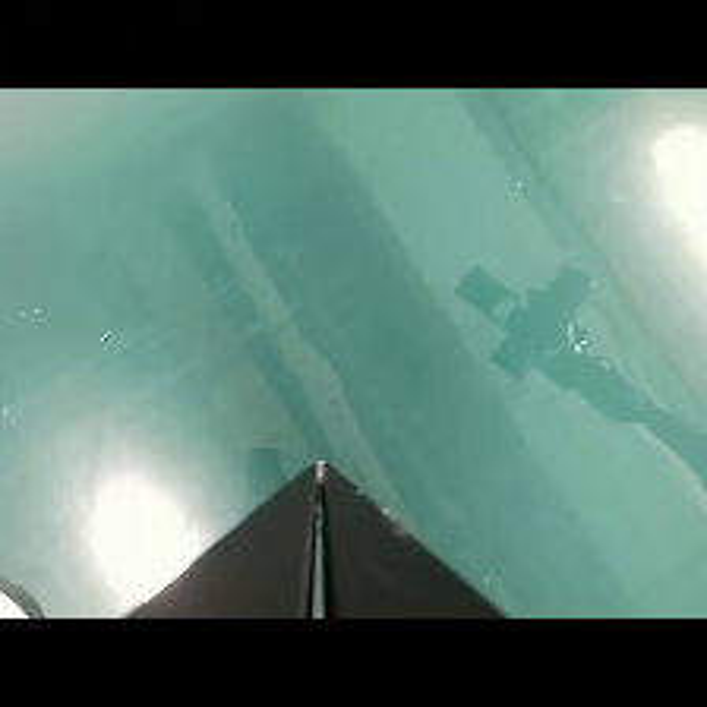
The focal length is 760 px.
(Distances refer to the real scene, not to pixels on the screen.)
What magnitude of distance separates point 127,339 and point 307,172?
160 mm

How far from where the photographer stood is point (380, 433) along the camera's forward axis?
0.473 m

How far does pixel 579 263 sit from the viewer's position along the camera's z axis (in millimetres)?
502

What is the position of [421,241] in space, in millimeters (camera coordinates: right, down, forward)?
(60, -81, 497)

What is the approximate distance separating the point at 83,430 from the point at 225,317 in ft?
0.364

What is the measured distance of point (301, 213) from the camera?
1.622ft

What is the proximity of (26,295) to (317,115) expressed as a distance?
0.222 meters

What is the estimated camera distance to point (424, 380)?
48.1 centimetres

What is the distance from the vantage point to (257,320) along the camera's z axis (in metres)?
0.480

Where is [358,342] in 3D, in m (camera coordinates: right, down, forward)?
(0.018, -0.015, 0.482)

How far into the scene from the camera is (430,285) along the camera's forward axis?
1.614 feet

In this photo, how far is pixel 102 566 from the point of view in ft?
1.478

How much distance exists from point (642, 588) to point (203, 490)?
0.277 metres

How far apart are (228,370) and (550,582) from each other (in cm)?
23.8

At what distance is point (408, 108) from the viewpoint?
51.3cm

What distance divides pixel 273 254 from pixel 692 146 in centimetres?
30.0

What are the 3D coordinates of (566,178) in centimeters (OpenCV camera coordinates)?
(16.0, -12.7, 51.2)

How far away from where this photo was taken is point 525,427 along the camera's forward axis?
0.480 m
